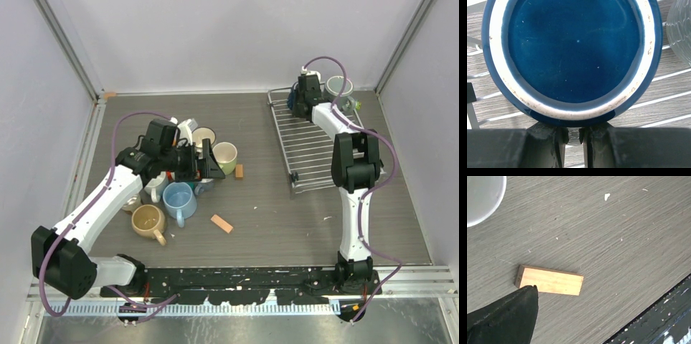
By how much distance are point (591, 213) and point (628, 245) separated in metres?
0.076

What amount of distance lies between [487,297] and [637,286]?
210 millimetres

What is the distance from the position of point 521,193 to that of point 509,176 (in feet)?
0.067

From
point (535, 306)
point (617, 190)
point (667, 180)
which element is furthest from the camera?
point (667, 180)

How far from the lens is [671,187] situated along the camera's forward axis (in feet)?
1.330

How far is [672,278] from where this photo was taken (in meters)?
0.455

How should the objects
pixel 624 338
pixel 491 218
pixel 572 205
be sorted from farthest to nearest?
pixel 624 338, pixel 572 205, pixel 491 218

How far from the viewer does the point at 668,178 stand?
39.8cm

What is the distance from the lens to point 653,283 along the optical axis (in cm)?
43.4

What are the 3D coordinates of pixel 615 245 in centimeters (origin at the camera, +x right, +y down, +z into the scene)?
(5.0, -2.0, 37.7)

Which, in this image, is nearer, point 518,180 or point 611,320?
point 518,180

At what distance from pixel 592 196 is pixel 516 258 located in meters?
0.114

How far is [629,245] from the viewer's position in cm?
39.1

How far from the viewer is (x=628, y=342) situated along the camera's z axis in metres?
0.434

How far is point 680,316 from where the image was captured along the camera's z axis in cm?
48.7

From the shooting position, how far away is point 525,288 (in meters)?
0.140

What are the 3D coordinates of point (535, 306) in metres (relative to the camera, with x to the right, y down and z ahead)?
(-0.022, 0.024, 0.151)

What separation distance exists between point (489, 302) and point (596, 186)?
6.98 inches

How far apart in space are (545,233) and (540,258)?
0.094 ft

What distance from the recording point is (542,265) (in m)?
0.331

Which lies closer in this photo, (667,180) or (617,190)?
(617,190)

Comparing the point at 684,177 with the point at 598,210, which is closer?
the point at 598,210

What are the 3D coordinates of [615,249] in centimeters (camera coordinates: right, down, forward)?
(5.0, -1.4, 37.9)
